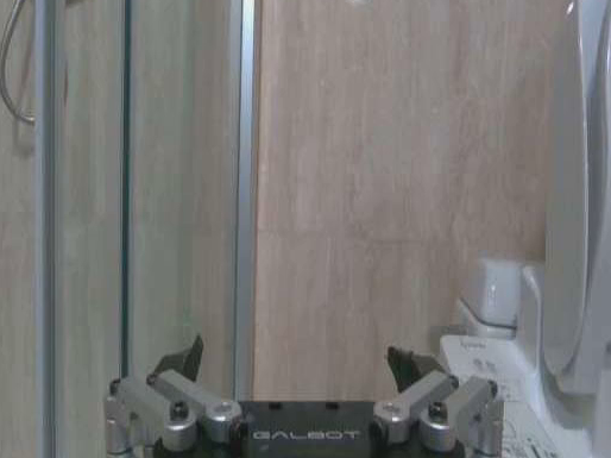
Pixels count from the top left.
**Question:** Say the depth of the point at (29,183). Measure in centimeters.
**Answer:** approx. 80.6 cm

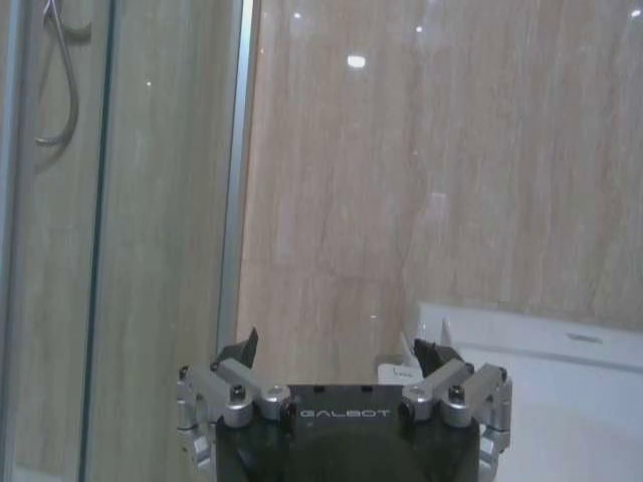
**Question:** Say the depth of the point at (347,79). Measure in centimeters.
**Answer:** approx. 74.9 cm

